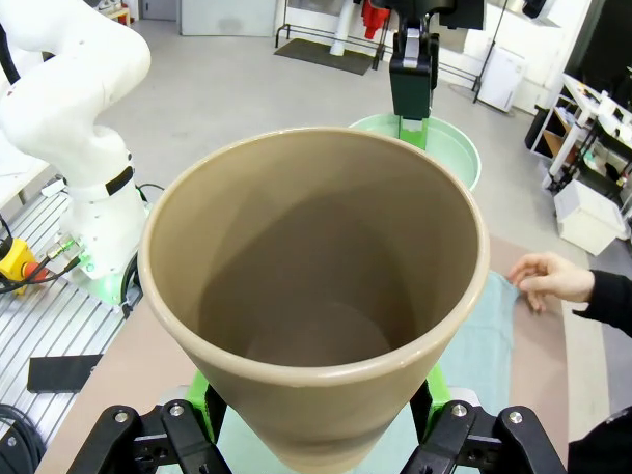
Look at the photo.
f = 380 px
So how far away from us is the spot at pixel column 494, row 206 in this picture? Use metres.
2.13m.
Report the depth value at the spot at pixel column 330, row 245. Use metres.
0.15m.
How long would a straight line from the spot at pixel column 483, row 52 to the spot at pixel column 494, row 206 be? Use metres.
1.91m.
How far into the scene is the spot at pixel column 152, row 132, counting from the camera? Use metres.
2.20m.
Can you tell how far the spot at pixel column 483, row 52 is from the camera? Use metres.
3.06m.
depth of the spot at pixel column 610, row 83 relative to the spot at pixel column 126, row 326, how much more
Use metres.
2.26m.
